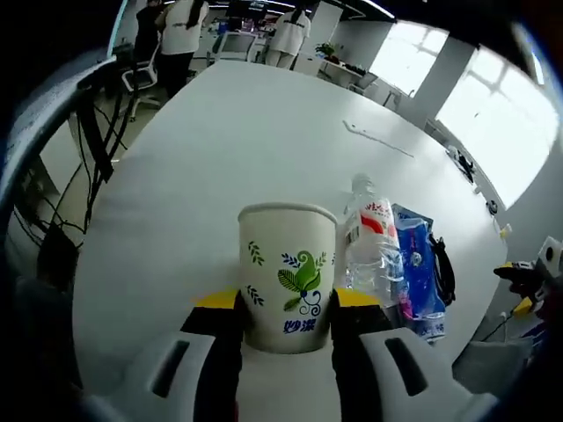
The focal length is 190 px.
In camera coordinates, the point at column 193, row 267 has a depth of 15 cm.
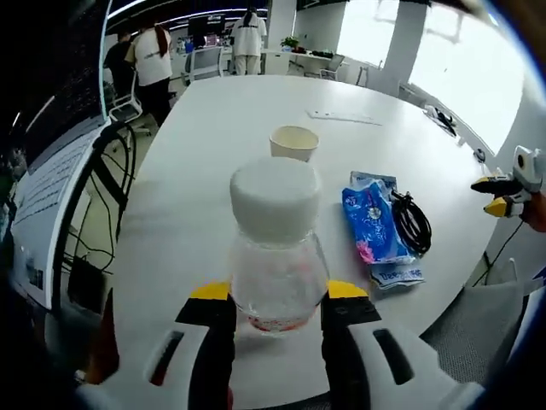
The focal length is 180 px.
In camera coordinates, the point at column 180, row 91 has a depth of 269 cm.
